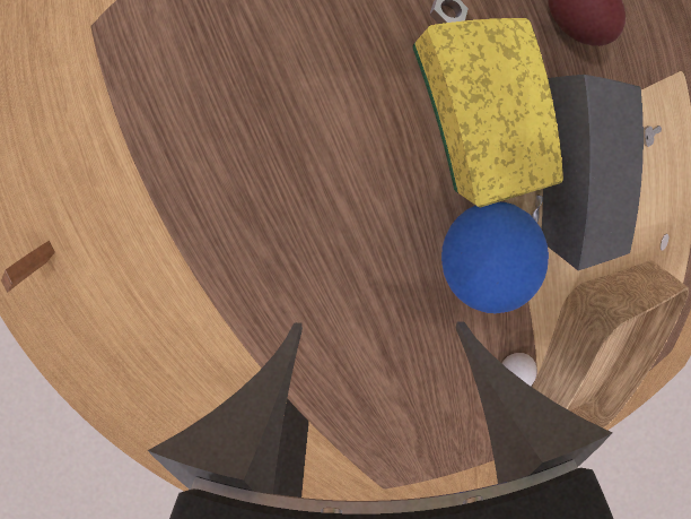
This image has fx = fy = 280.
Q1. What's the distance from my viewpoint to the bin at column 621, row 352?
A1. Approximately 25.3 cm.

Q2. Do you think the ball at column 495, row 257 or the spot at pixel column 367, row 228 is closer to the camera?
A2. The ball at column 495, row 257.

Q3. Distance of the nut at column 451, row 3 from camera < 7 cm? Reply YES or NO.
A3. NO.

